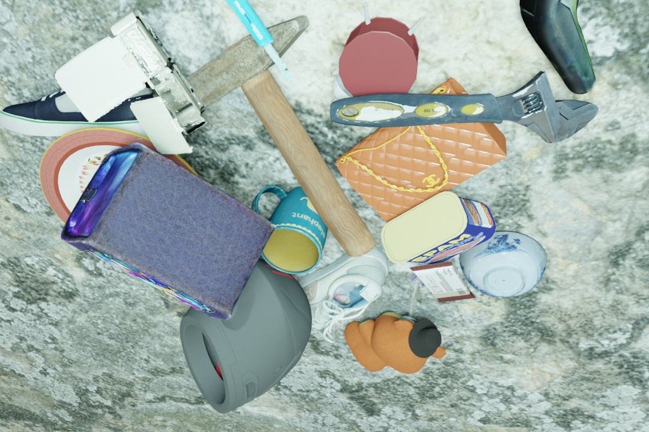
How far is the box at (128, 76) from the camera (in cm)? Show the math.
Edge pixels: (106, 37), (186, 153)
Actual span ≈ 15.3 cm
Apparent span = √((186 - 106)² + (153 - 37)²) = 141 px
Focal length ≈ 550 px
Distance from the camera = focal length × actual span / apparent span = 550 × 15.3 / 141 = 59.7 cm
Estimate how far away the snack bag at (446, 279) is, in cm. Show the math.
Edge pixels: (411, 267), (475, 297)
Actual span ≈ 10.0 cm
Apparent span = √((475 - 411)² + (297 - 267)²) = 71 px
Distance from the camera = focal length × actual span / apparent span = 550 × 10.0 / 71 = 77.5 cm
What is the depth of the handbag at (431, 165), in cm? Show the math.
Edge pixels: (358, 193), (492, 123)
Actual span ≈ 18.1 cm
Apparent span = √((492 - 358)² + (193 - 123)²) = 151 px
Distance from the camera = focal length × actual span / apparent span = 550 × 18.1 / 151 = 65.9 cm
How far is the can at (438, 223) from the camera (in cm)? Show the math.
Edge pixels: (386, 255), (487, 206)
Actual span ≈ 14.3 cm
Apparent span = √((487 - 386)² + (255 - 206)²) = 112 px
Distance from the camera = focal length × actual span / apparent span = 550 × 14.3 / 112 = 70.2 cm
